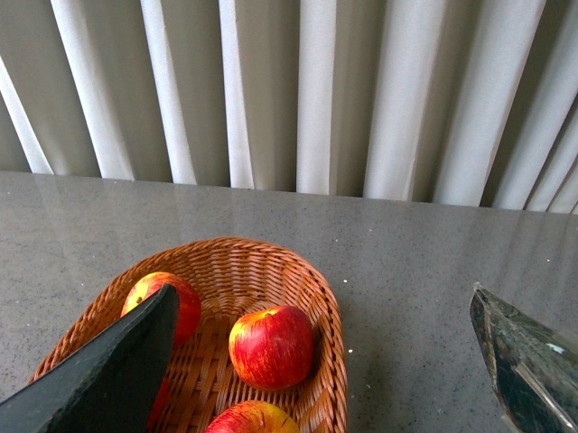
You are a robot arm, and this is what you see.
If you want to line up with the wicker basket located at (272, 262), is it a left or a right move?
left
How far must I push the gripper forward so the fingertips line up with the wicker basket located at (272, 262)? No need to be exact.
26 cm
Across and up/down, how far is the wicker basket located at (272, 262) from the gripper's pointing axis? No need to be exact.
left: 3 cm, then down: 18 cm
